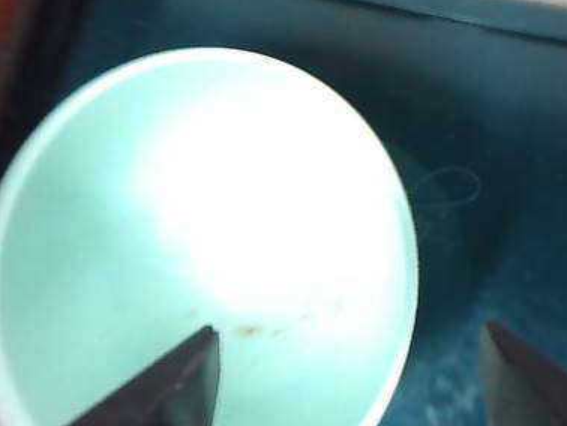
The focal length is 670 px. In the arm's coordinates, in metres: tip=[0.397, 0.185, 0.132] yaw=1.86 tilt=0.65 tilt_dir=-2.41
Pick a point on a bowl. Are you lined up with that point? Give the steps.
Bowl: pixel (203, 186)
Where the gripper would land if it went straight down: (397, 342)
Gap right in the image: about -0.075 m
Gap up in the image: about 0.048 m
Image right, in the arm's axes = (cos(yaw), sin(yaw)) = (cos(1.86), sin(1.86)) = (-0.285, 0.958)
Image up, in the arm's axes = (-sin(yaw), cos(yaw)) = (-0.958, -0.285)
Move = gap right * image right + gap up * image up = -0.075 * (-0.285, 0.958) + 0.048 * (-0.958, -0.285) = (-0.025, -0.086) m
Goal = tip + move = (0.397, 0.185) + (-0.025, -0.086) = (0.372, 0.099) m
Distance to move = sqrt((-0.025)^2 + (-0.086)^2) = 0.090 m
Lined up (within 0.02 m)? 0.090 >= 0.02, so no
